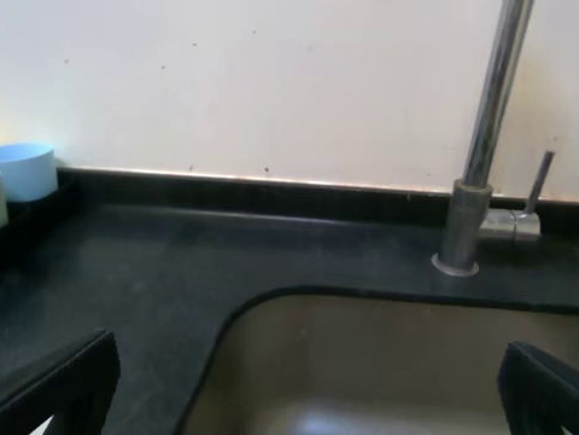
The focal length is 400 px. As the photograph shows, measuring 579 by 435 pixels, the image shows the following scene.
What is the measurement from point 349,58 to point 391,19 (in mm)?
60

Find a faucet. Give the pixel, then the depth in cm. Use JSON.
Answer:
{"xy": [487, 133], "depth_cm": 34.6}

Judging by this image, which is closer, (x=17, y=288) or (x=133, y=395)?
(x=133, y=395)

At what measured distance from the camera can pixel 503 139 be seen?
0.467 metres

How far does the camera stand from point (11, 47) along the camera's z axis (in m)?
0.512

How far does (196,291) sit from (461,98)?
14.36 inches

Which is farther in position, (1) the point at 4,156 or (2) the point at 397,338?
(1) the point at 4,156

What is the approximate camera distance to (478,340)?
36.2 centimetres

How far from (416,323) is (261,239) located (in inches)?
7.75

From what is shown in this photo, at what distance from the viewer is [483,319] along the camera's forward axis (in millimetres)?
364

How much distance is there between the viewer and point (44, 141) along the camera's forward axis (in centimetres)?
55.9

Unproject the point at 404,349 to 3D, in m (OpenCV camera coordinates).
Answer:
(0.109, 0.124, 0.364)

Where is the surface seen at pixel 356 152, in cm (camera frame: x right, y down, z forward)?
(8.6, -8.2, 49.9)

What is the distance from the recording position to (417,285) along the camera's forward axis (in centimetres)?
38.4

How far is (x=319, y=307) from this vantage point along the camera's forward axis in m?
0.379

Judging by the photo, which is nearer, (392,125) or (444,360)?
(444,360)

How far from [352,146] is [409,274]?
0.182 m

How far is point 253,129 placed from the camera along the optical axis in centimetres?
50.8
